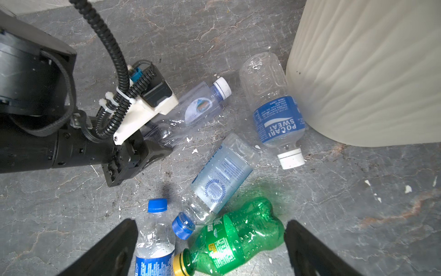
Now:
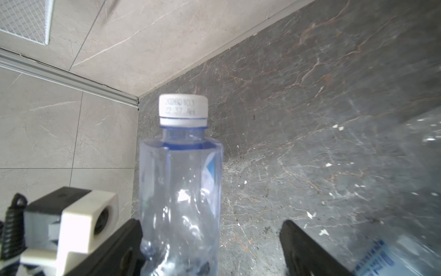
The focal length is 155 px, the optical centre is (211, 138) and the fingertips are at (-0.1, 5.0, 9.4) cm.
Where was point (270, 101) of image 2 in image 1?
[176, 49]
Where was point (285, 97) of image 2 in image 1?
[187, 48]
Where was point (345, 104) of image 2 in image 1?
[223, 60]
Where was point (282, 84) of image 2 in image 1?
[187, 38]
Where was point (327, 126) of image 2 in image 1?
[210, 74]
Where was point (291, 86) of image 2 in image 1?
[193, 40]
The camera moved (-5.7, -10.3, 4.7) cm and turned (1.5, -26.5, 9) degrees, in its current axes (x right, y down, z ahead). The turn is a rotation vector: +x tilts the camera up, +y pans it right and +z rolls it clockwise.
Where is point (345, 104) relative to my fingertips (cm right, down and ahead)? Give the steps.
Same point in image 1: (223, 60)
Lens distortion: small
Without the rotation = (223, 60) rotated by (-1.5, 26.5, -9) degrees = (288, 48)
Shift in x = 288 - 345 = -57 px
Pixels from centre = 288 - 211 = 77 px
Depth = (focal length * move right - pixels from centre * move ahead) / shift = (155 * (-5.7) - 77 * 4.7) / (-57) = (-883.5 - 361.9) / (-57) = -1245.4 / (-57) = 21.8 cm
Right of the camera: about 19.1 cm
Down from the camera: about -4.6 cm
From the fingertips = (right, down, depth) - fingertips = (19.1, -4.6, 21.8) - (-0.1, 5.0, 9.4) = (19.2, -9.6, 12.4) cm
Between the fingers? no
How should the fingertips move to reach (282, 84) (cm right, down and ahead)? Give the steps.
Same point in image 1: (187, 38)
Lens distortion: small
Without the rotation = (187, 38) rotated by (-1.5, 26.5, -9) degrees = (244, 42)
Shift in y = 42 - 84 = -42 px
Pixels from centre = 42 - 138 = -96 px
Depth = (focal length * move down - pixels from centre * move ahead) / shift = (155 * (-10.3) - (-96) * 4.7) / (-42) = (-1596.5 - (-451.2)) / (-42) = -1145.3 / (-42) = 27.3 cm
Right of the camera: about 12.8 cm
Down from the camera: about -8.9 cm
From the fingertips = (right, down, depth) - fingertips = (12.8, -8.9, 27.3) - (-0.1, 5.0, 9.4) = (12.9, -13.9, 17.9) cm
Between the fingers? no
